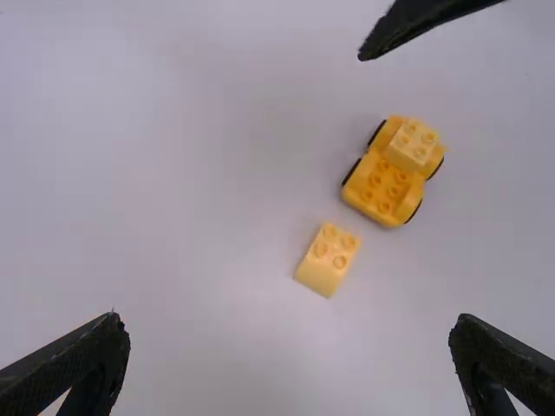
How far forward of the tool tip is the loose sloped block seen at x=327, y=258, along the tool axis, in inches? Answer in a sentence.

The fingertips would draw even with the loose sloped block seen at x=327, y=258 after a forward move of 5.3in.

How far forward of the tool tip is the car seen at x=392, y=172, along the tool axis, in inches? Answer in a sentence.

The fingertips would draw even with the car seen at x=392, y=172 after a forward move of 7.7in.

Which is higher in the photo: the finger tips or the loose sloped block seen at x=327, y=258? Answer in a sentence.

In the photo, the loose sloped block seen at x=327, y=258 appears higher than the finger tips.

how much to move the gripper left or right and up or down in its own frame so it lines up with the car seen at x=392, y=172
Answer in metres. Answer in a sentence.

In gripper coordinates, pointing the fingers straight at the car seen at x=392, y=172 calls for a shift of 0.088m right and 0.021m down.

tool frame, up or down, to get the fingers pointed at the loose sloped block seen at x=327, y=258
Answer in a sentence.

For pointing at the loose sloped block seen at x=327, y=258, the required vertical shift in the end effector's frame is down.

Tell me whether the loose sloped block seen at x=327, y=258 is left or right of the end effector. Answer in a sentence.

The side of the gripper that the loose sloped block seen at x=327, y=258 is on is the right.

